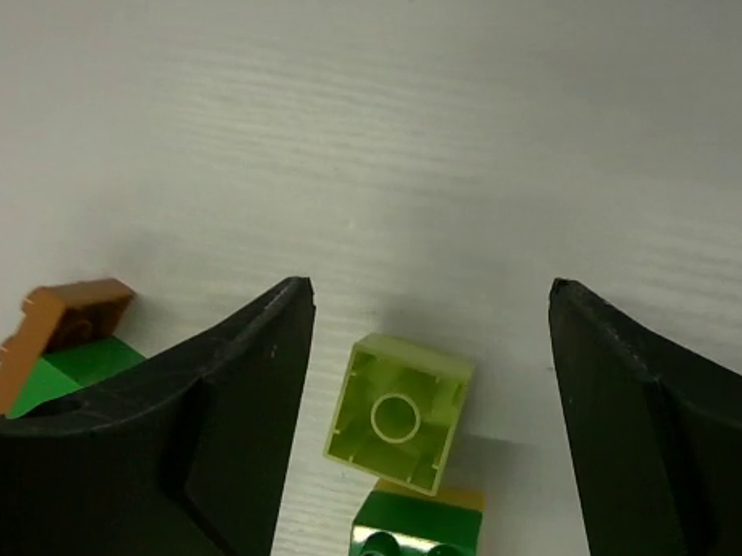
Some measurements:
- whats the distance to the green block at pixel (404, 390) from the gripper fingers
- Approx. 1.3 inches.
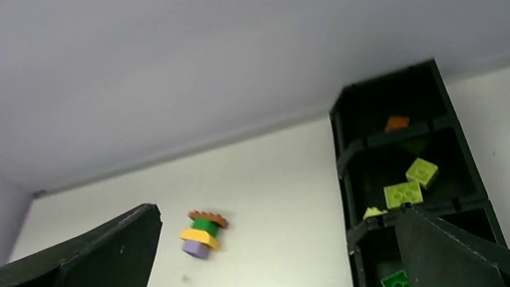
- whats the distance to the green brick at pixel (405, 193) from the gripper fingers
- Approx. 16.9 inches.
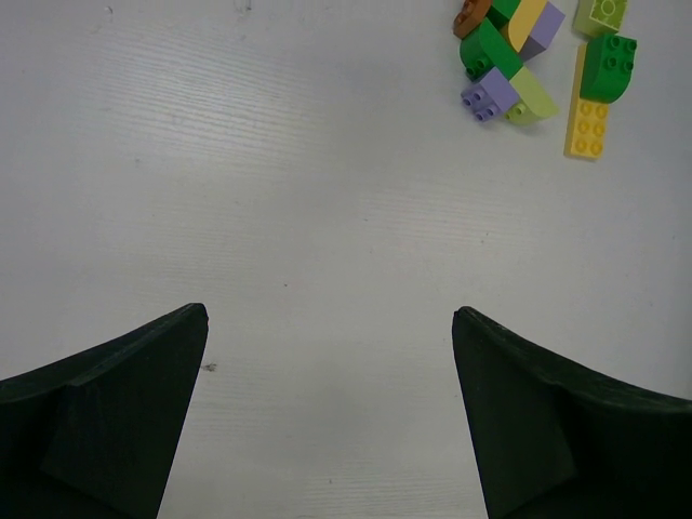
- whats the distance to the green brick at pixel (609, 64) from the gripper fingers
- Approx. 13.5 inches.
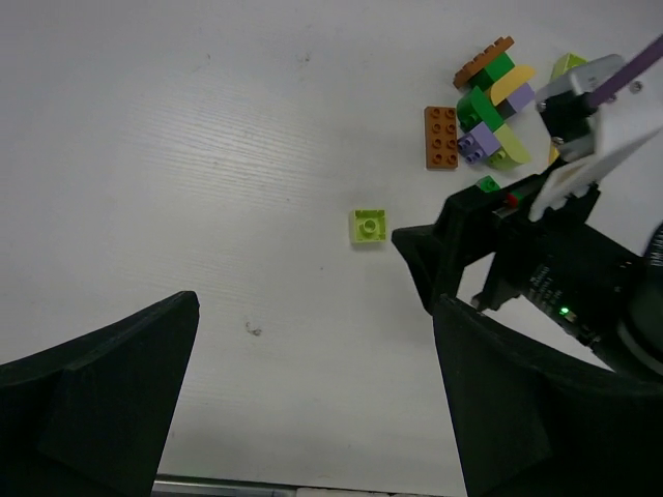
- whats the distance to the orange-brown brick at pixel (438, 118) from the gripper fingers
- Approx. 13.0 inches.
